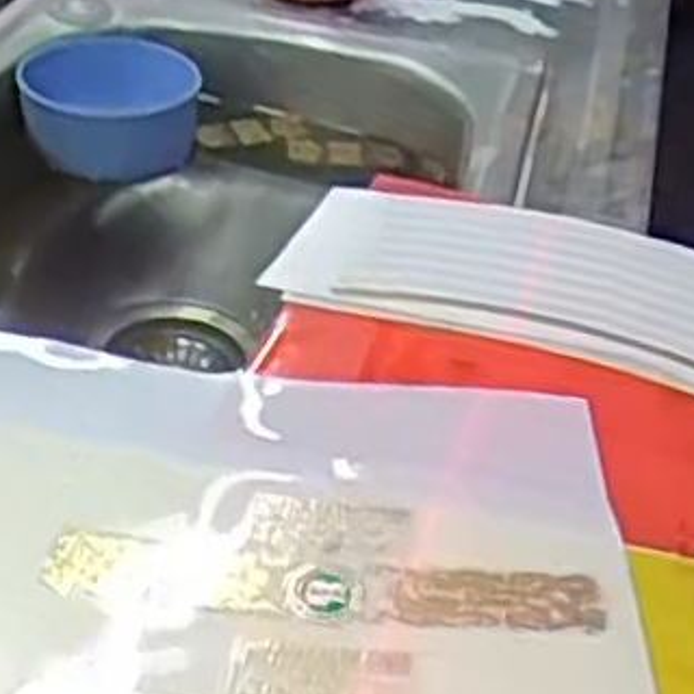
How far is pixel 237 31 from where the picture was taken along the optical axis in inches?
33.49

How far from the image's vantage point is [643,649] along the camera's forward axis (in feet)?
1.43

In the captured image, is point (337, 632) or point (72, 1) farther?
point (72, 1)

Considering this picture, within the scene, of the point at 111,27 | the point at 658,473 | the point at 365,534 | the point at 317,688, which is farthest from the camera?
the point at 111,27

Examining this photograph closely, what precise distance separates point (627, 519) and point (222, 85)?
1.560 feet

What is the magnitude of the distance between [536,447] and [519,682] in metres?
0.12

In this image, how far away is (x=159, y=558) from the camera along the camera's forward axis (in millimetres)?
450

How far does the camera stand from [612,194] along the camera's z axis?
718mm

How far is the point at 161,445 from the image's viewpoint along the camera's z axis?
498 mm

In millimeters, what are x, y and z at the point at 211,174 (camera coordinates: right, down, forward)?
(-89, -113, 856)

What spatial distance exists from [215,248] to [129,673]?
0.50m

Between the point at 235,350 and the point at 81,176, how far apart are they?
0.509 ft

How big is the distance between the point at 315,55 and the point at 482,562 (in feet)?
1.56

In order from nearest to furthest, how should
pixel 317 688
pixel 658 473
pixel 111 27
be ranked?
pixel 317 688, pixel 658 473, pixel 111 27

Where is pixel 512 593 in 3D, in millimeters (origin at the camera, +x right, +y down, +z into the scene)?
(57, 85, 450)

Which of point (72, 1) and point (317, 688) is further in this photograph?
point (72, 1)

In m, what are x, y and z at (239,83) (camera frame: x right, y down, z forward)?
(-0.070, -0.172, 0.854)

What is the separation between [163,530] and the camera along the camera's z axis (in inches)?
18.15

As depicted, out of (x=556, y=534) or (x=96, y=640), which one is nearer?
(x=96, y=640)

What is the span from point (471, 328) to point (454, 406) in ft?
0.21

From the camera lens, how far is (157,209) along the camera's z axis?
865mm

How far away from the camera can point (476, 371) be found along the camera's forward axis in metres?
0.56

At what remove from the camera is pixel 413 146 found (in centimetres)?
85.1
